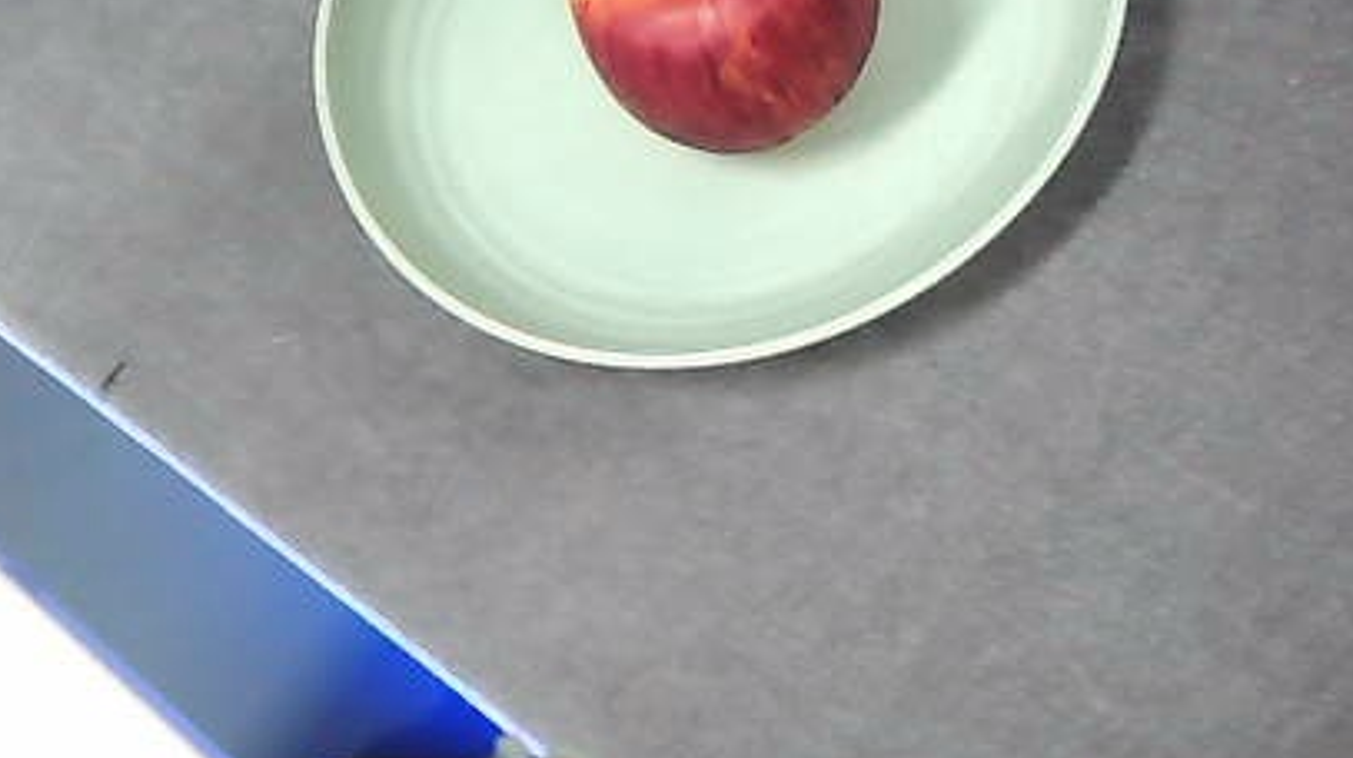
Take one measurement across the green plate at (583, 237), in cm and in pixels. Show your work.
Actual size ≈ 20.0 cm
Edge pixels: (317, 36), (1118, 36)
Size in pixels = 1118 - 317 = 801 px
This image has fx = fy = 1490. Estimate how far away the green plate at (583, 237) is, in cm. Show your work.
Depth = focal length × actual size / size in pixels = 1490 × 20.0 / 801 = 37.2 cm
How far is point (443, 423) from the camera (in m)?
0.381
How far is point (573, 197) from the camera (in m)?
0.389
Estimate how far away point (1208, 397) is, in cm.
33.3
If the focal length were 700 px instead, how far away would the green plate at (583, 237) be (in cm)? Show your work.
Depth = focal length × actual size / size in pixels = 700 × 20.0 / 801 = 17.5 cm
